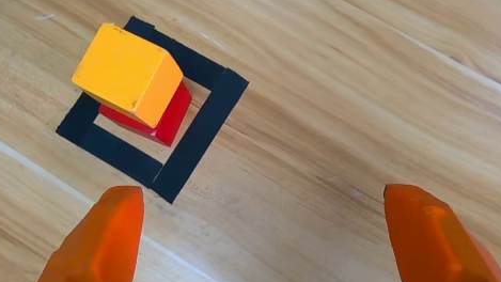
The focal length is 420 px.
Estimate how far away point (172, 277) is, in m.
0.285
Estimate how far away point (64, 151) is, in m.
0.300
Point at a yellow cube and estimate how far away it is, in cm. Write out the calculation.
Location: (130, 74)
Edge pixels: (87, 51), (172, 96)
Size in pixels = √((172 - 87)² + (96 - 51)²) = 96 px
True size ≈ 5.2 cm
Distance from the camera = focal length × true size / size in pixels = 420 × 5.2 / 96 = 22.8 cm
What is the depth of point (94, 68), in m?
0.222
